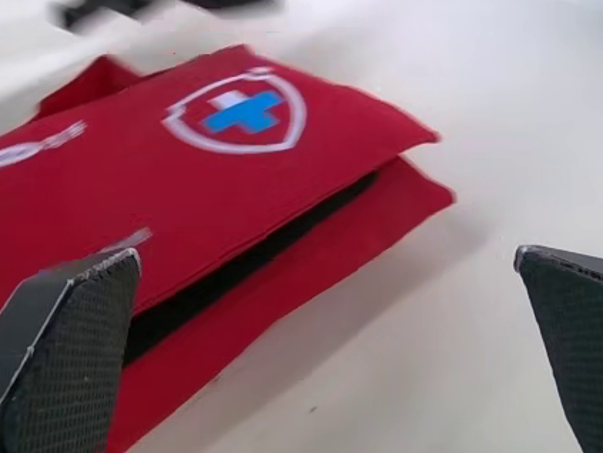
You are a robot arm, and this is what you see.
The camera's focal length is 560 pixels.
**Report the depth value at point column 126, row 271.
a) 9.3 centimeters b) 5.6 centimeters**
a) 9.3 centimeters

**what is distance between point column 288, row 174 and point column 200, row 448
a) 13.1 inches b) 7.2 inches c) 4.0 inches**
c) 4.0 inches

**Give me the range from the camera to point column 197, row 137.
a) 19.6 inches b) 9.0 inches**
b) 9.0 inches

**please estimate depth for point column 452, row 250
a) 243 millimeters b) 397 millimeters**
a) 243 millimeters

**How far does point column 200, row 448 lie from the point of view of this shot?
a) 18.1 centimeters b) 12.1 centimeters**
a) 18.1 centimeters

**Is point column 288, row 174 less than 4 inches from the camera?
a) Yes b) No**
b) No

